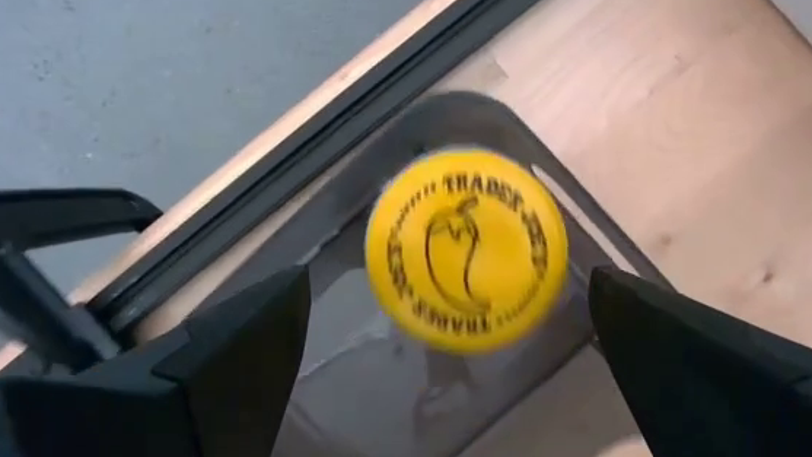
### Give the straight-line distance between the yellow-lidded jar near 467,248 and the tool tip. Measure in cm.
1.1

